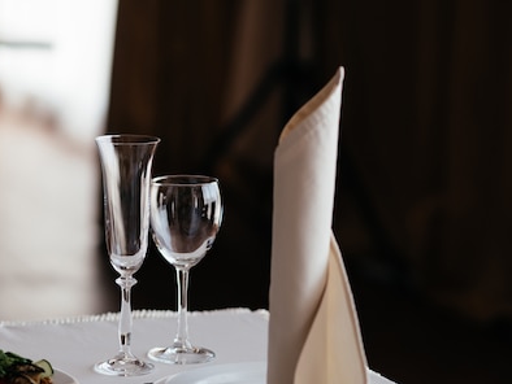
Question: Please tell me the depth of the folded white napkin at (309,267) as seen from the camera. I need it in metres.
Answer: 1.746 metres

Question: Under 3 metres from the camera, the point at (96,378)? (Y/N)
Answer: Y

